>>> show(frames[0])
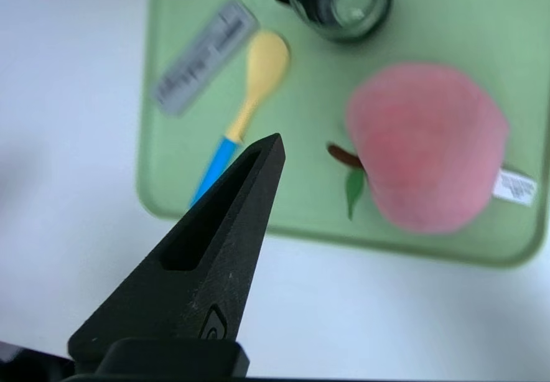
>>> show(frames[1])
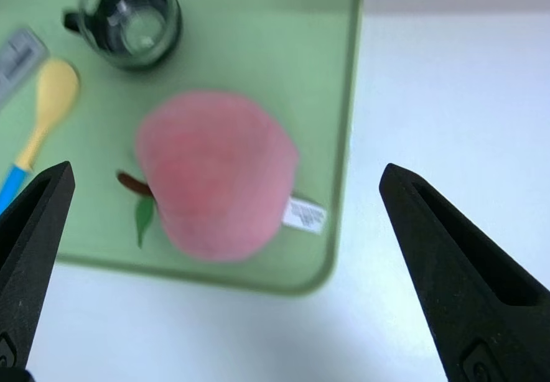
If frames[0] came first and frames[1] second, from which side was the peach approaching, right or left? Right
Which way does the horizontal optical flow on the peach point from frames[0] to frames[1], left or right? Left
